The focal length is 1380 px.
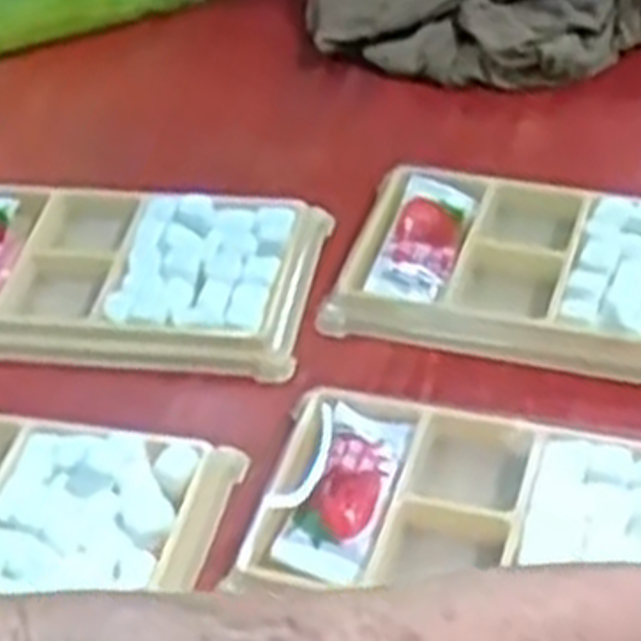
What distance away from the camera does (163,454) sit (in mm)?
402

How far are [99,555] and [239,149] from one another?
194 mm

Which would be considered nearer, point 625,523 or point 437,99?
point 625,523

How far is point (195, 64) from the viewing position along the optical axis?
0.566 metres

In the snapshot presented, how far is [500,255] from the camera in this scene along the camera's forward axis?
0.453 m

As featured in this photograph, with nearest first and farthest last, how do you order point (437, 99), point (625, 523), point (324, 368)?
point (625, 523)
point (324, 368)
point (437, 99)

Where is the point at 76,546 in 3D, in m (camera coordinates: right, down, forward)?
(-0.066, 0.061, 0.382)

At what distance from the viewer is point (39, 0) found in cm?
56.3

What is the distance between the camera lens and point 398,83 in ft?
1.785

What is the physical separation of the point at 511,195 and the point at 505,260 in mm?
32

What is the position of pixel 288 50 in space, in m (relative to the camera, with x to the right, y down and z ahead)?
(-0.013, -0.112, 0.569)

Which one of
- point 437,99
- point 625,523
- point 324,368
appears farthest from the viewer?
point 437,99

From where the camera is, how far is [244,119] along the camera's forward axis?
0.536m

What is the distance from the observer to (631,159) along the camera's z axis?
1.634 feet

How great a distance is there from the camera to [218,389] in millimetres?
438

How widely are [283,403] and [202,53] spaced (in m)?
0.197

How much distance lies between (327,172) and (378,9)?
0.076 metres

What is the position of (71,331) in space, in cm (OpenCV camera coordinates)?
(-7.9, 0.3, 44.5)

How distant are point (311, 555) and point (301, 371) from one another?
0.263 feet

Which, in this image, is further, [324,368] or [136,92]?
[136,92]

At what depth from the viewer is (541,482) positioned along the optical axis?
1.247ft

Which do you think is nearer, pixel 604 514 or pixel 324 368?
pixel 604 514

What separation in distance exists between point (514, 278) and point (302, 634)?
10.91 inches
